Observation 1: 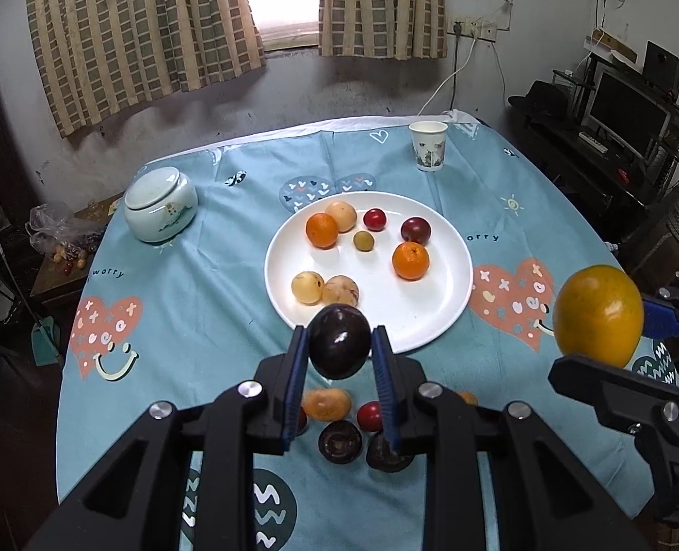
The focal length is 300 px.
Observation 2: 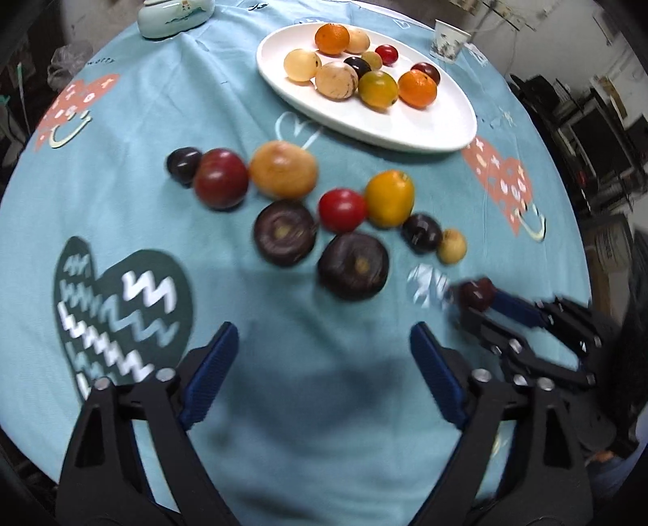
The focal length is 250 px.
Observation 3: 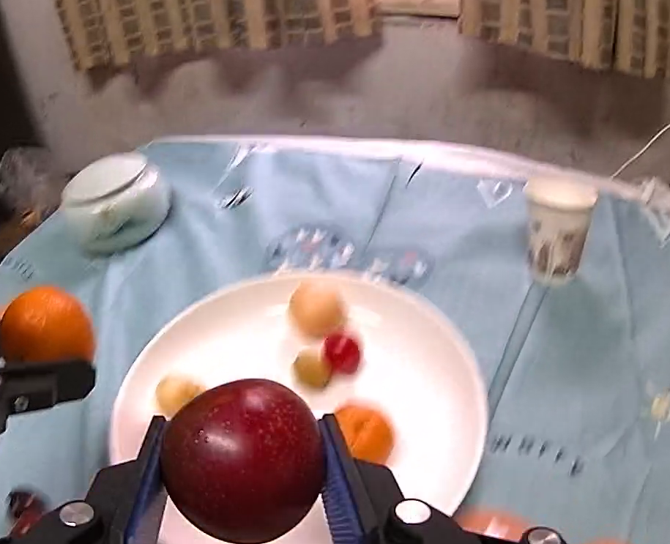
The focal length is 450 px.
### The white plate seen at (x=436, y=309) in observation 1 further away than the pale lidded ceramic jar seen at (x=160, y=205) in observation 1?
nope

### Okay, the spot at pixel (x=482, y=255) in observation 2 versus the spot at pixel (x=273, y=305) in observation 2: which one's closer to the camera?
the spot at pixel (x=273, y=305) in observation 2

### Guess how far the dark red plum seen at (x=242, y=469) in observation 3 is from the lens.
8.4 centimeters

